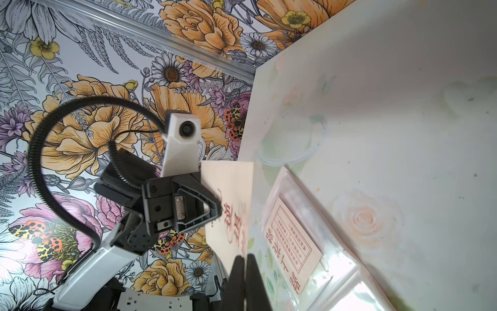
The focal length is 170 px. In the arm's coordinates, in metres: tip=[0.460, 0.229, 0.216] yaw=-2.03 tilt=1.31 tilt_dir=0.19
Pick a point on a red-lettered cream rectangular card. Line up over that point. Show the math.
Red-lettered cream rectangular card: at (297, 254)
Going straight down, the gripper lands at: (435, 256)
Offset right in the image ≈ -0.202 m
Offset up in the image ≈ -0.006 m
Image right, in the arm's axes = (cos(yaw), sin(yaw)) = (cos(-2.03), sin(-2.03)) = (-0.443, -0.896)
Image up, in the arm's axes = (-sin(yaw), cos(yaw)) = (0.896, -0.443)
Move = offset right × image right + offset up × image up = -0.202 × (-0.443, -0.896) + (-0.006) × (0.896, -0.443) = (0.084, 0.184) m
New position = tip + move = (0.460, 0.229) + (0.084, 0.184) = (0.544, 0.413) m
Length of the move = √(0.084² + 0.184²) = 0.202 m
Lined up before the move (within 0.02 m)? 0.202 ≥ 0.02, so no
